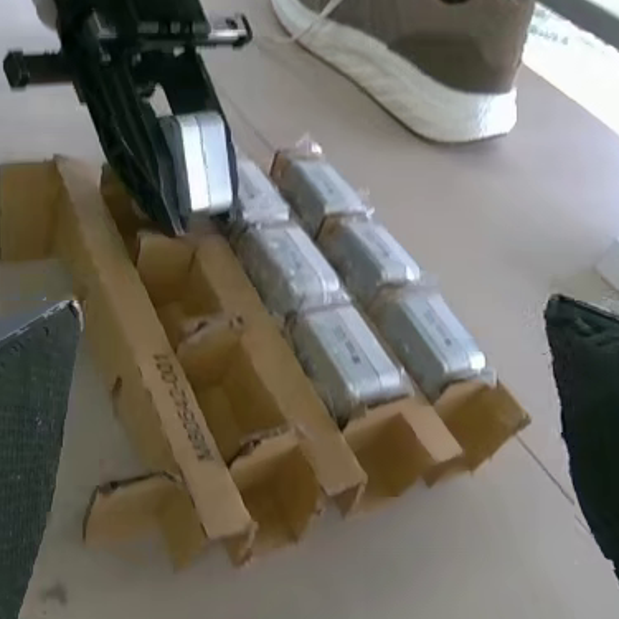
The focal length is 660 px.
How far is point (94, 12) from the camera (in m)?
0.243
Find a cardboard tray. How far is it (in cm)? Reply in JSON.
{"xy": [241, 446], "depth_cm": 20.2}
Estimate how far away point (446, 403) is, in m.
0.246
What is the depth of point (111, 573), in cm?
20.2
